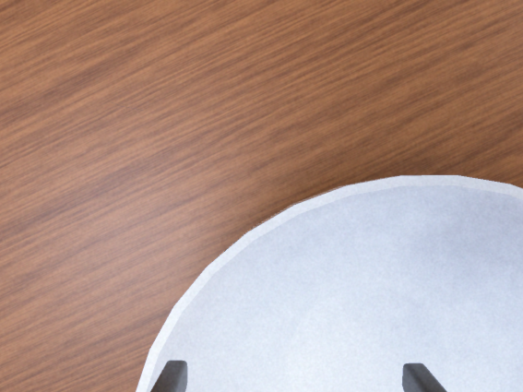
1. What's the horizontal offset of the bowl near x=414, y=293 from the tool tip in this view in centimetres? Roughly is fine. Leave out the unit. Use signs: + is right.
6
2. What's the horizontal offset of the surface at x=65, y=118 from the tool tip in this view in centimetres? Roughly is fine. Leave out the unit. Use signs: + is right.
-10
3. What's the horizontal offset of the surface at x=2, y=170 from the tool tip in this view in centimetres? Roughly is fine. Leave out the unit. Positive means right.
-12
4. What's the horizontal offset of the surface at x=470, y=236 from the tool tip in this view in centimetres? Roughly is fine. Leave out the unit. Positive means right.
7
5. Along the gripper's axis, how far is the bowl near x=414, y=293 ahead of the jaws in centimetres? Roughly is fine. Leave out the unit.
8
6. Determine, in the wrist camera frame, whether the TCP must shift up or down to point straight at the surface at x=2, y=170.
up
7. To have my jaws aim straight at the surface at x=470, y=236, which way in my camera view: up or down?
up
